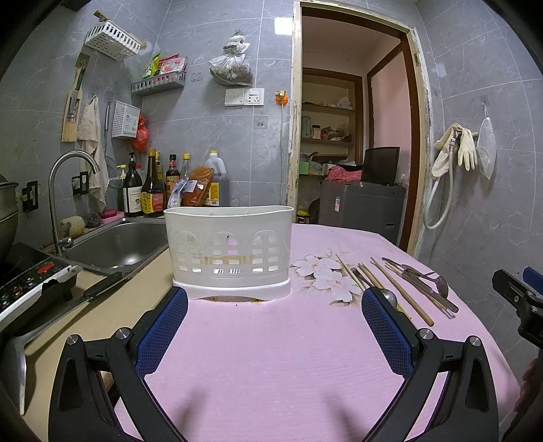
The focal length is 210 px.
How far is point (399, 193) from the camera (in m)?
1.256
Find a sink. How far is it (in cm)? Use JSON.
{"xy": [112, 243], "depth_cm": 57.5}
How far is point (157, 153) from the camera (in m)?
0.784
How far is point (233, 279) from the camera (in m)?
0.277
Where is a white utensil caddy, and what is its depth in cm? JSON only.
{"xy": [229, 253], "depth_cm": 26.7}
